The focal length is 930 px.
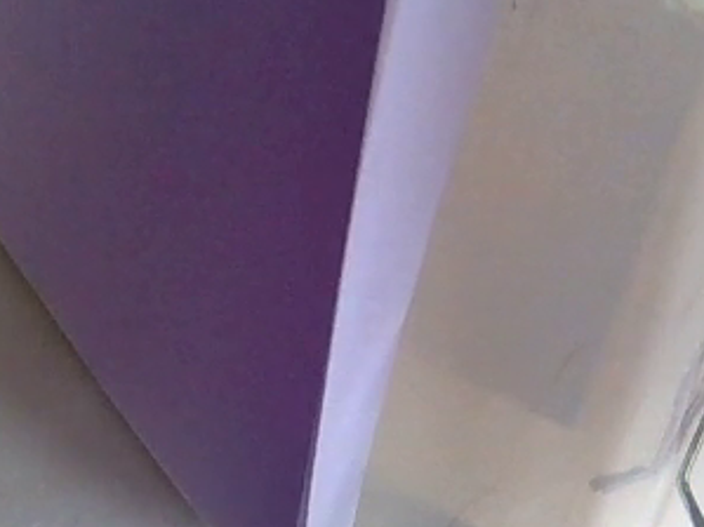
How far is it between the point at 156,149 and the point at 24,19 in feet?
0.056

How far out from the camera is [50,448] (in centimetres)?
11.0

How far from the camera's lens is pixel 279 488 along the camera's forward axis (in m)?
0.085

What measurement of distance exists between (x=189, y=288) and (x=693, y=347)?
36.4 centimetres

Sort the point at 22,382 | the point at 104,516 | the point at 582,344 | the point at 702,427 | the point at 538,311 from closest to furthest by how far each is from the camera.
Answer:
the point at 22,382 → the point at 104,516 → the point at 538,311 → the point at 582,344 → the point at 702,427

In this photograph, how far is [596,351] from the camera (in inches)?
11.37

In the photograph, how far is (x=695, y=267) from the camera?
35.6 centimetres

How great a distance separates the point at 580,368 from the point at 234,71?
226 millimetres

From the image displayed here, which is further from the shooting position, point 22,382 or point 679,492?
point 679,492

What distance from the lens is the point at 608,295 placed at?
27.6cm

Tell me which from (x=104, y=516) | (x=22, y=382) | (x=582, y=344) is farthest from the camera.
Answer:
(x=582, y=344)

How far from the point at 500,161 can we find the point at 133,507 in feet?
0.323

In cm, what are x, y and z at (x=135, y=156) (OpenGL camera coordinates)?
(-1.9, 0.9, -8.0)

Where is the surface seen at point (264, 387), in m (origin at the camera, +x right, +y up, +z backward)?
(-0.008, -0.011, -0.082)

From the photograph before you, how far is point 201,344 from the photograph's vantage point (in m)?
0.084

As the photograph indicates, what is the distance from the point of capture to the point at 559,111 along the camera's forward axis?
20.0 cm

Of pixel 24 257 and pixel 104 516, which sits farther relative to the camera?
pixel 104 516

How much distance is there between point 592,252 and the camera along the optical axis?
25.1cm

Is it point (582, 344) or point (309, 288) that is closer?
point (309, 288)

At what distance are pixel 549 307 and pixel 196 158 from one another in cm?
17.4

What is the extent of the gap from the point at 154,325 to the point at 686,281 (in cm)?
29.9

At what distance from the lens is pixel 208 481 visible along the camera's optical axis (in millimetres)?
90

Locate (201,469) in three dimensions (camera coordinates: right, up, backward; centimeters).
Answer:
(-1.5, -2.0, -9.0)
